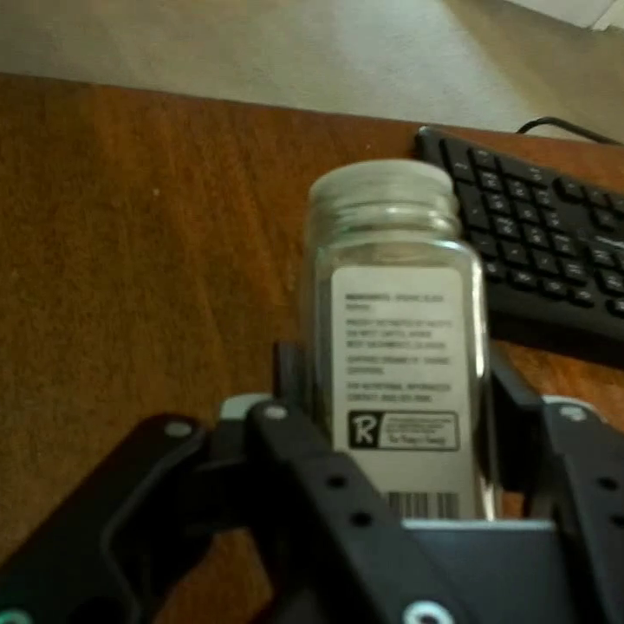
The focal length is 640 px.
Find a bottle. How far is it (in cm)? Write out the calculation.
Position in the image: (393, 284)
Opposite edges: (305, 346), (486, 336)
Apparent size = sqrt((486 - 305)**2 + (346 - 336)**2) = 181 px
True size ~ 4.2 cm
Depth = focal length * true size / apparent size = 640 * 4.2 / 181 = 14.9 cm
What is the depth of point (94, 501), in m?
0.10
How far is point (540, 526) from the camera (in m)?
0.10
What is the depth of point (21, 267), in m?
0.25
